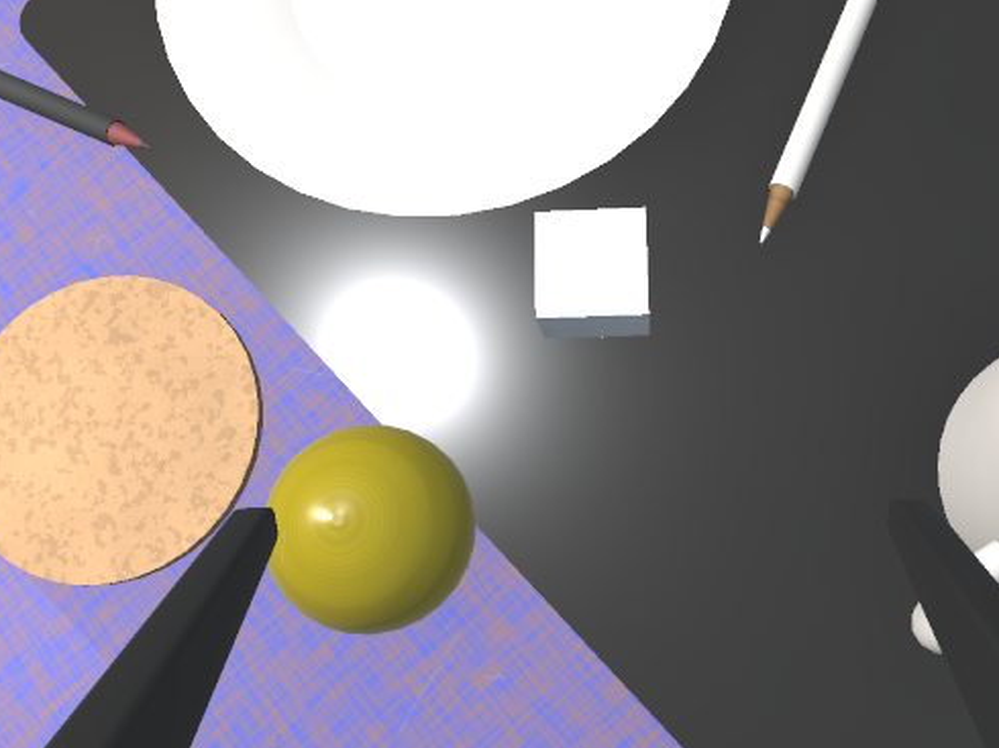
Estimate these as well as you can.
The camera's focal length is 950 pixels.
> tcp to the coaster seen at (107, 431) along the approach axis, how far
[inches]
5.1 inches
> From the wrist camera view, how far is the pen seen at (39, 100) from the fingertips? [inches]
10.6 inches
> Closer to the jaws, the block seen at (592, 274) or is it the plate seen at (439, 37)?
the block
